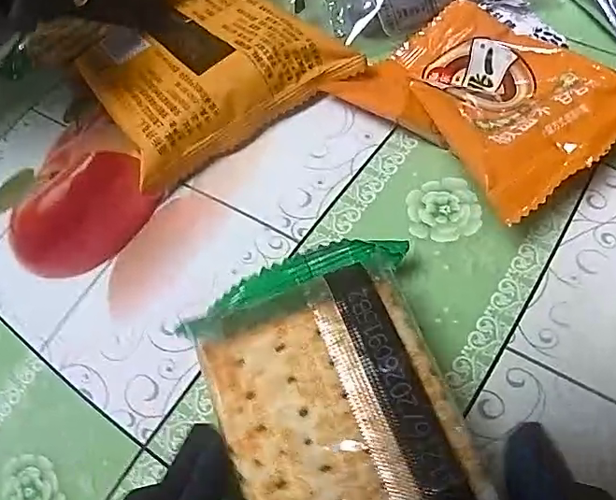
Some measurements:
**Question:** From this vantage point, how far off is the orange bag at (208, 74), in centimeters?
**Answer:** Around 17.2 centimeters

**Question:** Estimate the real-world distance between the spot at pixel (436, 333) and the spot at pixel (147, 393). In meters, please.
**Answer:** Around 0.075 meters

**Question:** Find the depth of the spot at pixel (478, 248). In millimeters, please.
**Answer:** Around 148 millimeters

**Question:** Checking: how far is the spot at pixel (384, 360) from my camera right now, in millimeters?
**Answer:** Around 113 millimeters

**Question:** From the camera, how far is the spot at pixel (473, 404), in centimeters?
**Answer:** Around 12.6 centimeters

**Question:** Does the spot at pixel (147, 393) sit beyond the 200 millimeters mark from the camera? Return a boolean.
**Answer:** False

